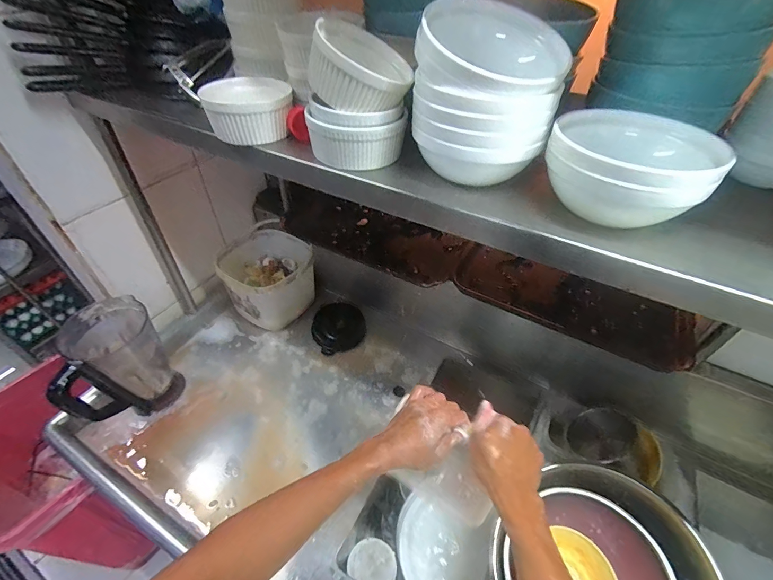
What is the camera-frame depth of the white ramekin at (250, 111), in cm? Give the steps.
Opposite edges: (199, 103), (293, 103)
True span parallel to the image plane ≈ 11.8 cm
Apparent span = 293 - 199 = 94 px
Focal length ≈ 360 px
Distance = focal length · true span / apparent span = 360 · 11.8 / 94 = 45.2 cm
